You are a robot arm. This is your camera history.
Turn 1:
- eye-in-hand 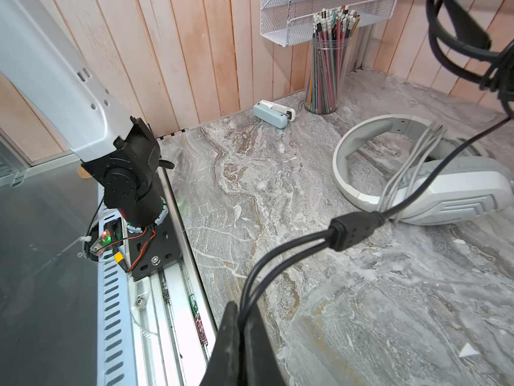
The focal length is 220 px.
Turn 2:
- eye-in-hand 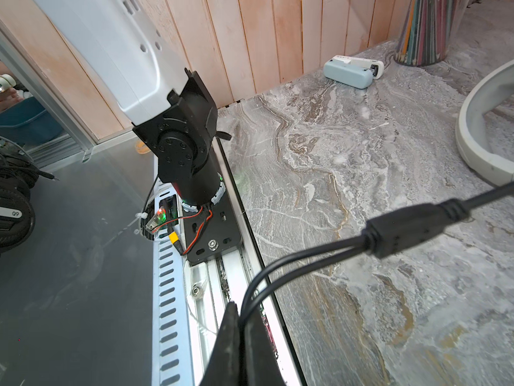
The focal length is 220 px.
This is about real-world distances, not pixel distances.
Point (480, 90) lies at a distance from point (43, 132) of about 89cm.
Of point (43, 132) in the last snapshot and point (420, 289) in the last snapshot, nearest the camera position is point (420, 289) in the last snapshot.
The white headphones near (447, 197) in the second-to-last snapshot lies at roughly 26cm from the camera.
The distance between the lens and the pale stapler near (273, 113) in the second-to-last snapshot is 51cm.
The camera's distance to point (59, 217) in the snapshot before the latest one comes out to 36cm.
